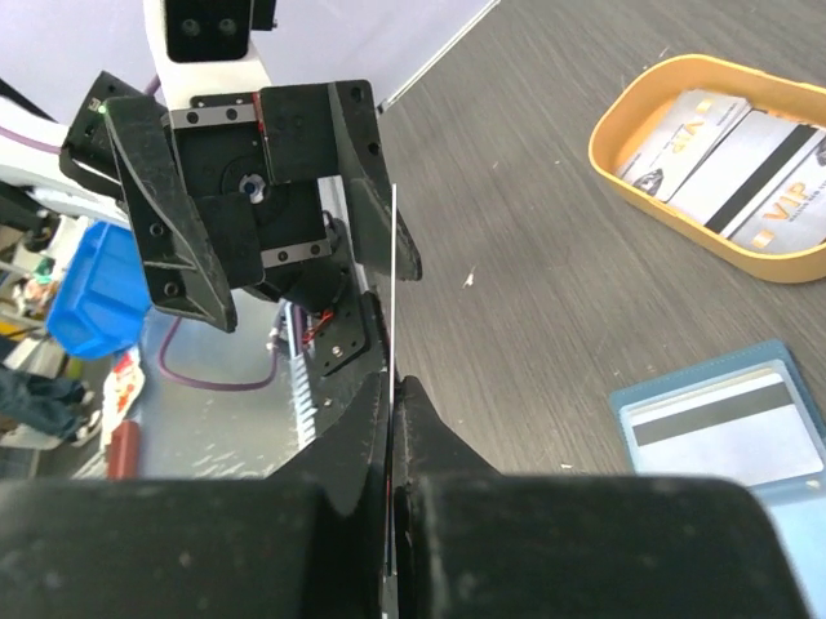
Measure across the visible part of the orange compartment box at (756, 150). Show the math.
True size ≈ 12.1 cm
Opposite edges: (726, 261), (777, 77)
Size in the image = √((777 − 726)² + (261 − 77)²) = 191 px
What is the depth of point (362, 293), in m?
0.60
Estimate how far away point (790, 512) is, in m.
0.28
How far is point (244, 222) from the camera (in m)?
0.29
